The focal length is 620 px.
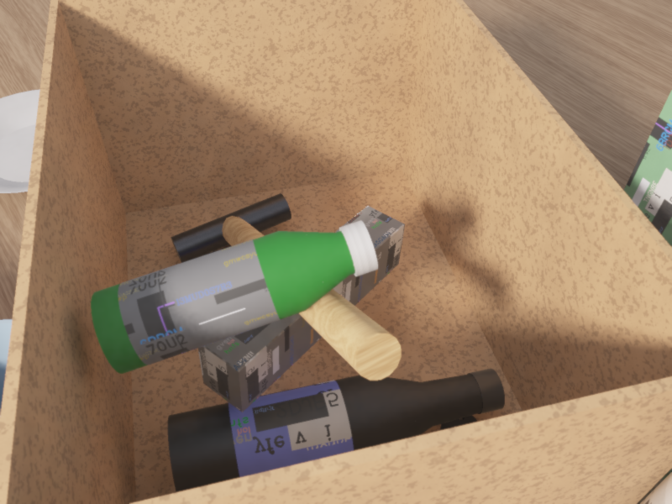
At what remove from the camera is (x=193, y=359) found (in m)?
0.503

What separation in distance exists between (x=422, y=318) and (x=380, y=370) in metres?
0.236

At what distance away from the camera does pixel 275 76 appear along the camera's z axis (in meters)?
0.549

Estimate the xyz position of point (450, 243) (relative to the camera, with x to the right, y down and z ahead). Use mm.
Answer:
(104, -8, 566)

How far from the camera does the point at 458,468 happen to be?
24.9cm

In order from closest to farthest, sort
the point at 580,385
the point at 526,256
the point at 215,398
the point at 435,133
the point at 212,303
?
the point at 212,303, the point at 580,385, the point at 526,256, the point at 215,398, the point at 435,133

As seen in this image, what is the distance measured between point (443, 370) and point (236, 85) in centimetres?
30.2

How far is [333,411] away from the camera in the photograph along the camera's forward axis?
1.342 ft

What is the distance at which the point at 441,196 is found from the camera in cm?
56.9

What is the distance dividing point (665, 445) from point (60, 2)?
48.4 cm

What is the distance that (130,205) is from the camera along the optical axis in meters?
0.612

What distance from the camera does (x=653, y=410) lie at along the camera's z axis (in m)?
0.257

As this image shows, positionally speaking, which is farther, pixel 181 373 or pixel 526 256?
pixel 181 373

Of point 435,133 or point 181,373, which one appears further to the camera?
point 435,133

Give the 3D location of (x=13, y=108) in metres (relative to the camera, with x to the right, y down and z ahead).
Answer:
(-0.369, -0.164, 0.712)

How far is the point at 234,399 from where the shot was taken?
40.4 cm

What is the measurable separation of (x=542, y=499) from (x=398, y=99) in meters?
0.400

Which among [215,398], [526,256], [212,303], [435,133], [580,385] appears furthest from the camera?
[435,133]

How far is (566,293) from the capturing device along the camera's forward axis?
1.271 feet

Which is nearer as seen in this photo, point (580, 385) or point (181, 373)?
point (580, 385)

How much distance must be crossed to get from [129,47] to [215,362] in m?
0.271

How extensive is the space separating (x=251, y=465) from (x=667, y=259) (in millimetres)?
268

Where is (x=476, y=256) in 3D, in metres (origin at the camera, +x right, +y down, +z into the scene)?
(0.116, 0.004, 0.513)
